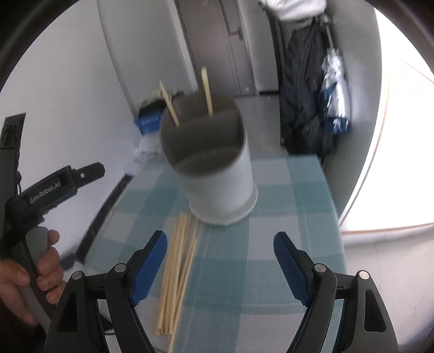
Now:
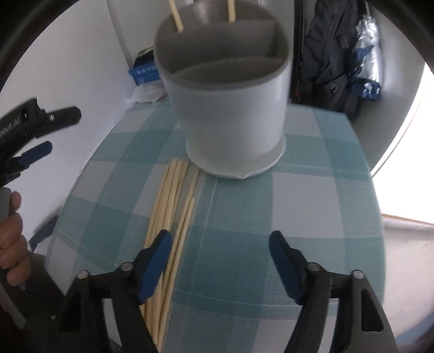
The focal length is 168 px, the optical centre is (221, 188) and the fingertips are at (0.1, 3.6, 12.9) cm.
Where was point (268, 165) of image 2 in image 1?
[244, 213]
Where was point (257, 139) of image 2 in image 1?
[231, 200]
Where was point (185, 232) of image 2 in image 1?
[191, 261]
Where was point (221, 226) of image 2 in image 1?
[215, 256]
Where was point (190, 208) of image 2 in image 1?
[194, 246]
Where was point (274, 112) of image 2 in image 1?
[242, 178]
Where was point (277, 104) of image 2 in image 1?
[243, 174]
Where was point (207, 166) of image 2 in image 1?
[203, 218]
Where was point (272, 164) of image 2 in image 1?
[247, 212]
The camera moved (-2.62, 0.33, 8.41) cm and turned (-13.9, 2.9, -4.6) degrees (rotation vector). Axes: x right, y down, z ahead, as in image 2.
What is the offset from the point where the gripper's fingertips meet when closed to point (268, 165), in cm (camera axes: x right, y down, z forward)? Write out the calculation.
Same point in image 1: (244, 213)
Lens distortion: small
Without the rotation = (244, 213) rotated by (13.9, -2.9, 4.6) degrees = (235, 173)
Disparity in x = 235 - 268 = -33 px
Pixels from centre = 235 - 221 = 14 px
Depth = (focal length · move right - pixels from centre · move ahead) / disparity = (168 · (-2.62) - 14 · 8.41) / (-33) = (-440.16 - 117.74) / (-33) = -557.9 / (-33) = 16.9 cm
Right of the camera ≈ 5.0 cm
Down from the camera ≈ -2.4 cm
Offset = (right, down, depth) - fingertips = (5.0, -2.4, 16.9) - (0.1, 3.6, 12.9) = (4.9, -6.0, 4.0) cm
Between the fingers? no
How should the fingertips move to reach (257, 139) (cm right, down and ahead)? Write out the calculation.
Same point in image 1: (231, 200)
Lens distortion: small
Without the rotation = (231, 200) rotated by (13.9, -2.9, 4.6) degrees = (223, 159)
Disparity in x = 223 - 257 = -34 px
Pixels from centre = 223 - 221 = 2 px
Depth = (focal length · move right - pixels from centre · move ahead) / disparity = (168 · (-2.62) - 2 · 8.41) / (-34) = (-440.16 - 16.82) / (-34) = -456.98 / (-34) = 13.4 cm
Right of the camera ≈ 3.0 cm
Down from the camera ≈ -4.1 cm
Offset = (right, down, depth) - fingertips = (3.0, -4.1, 13.4) - (0.1, 3.6, 12.9) = (2.9, -7.7, 0.5) cm
Between the fingers? no
